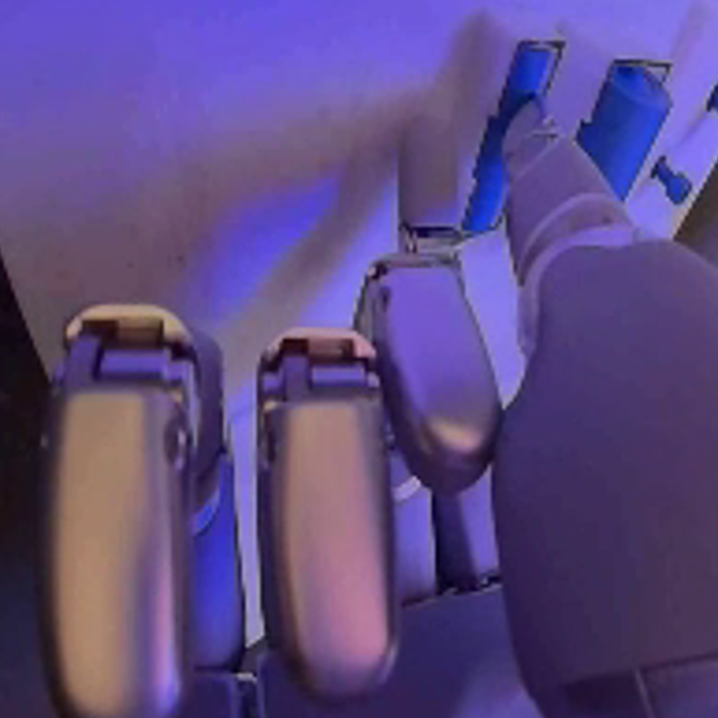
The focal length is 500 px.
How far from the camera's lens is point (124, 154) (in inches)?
3.50

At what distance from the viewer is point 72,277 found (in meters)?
0.098

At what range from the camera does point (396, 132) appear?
12.1 centimetres

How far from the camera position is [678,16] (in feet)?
0.473

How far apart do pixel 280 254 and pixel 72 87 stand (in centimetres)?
6.2

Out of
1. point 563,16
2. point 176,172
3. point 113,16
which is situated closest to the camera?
point 113,16

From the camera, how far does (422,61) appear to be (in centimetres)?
11.0

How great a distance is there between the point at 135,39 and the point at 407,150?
0.070 m

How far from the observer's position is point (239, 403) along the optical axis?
6.12 inches

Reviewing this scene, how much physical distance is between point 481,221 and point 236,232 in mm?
74

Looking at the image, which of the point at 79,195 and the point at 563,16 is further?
the point at 563,16

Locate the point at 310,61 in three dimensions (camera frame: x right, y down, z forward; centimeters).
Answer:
(-1.2, -4.8, 9.7)

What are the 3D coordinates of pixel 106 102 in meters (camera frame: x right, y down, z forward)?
(-0.046, -0.034, 0.081)

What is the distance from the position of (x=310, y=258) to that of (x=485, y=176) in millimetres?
52

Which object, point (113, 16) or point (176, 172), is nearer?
point (113, 16)

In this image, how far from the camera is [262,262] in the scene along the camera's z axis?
12.6cm

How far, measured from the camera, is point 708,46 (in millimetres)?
168

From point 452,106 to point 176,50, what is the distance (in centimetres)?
7.2

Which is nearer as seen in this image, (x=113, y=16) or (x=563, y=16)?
(x=113, y=16)

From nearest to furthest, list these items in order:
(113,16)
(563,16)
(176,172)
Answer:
(113,16) < (176,172) < (563,16)

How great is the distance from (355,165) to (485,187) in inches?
1.60

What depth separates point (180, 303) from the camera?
0.390ft

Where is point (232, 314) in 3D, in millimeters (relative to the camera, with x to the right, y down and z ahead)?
(-33, -9, 131)
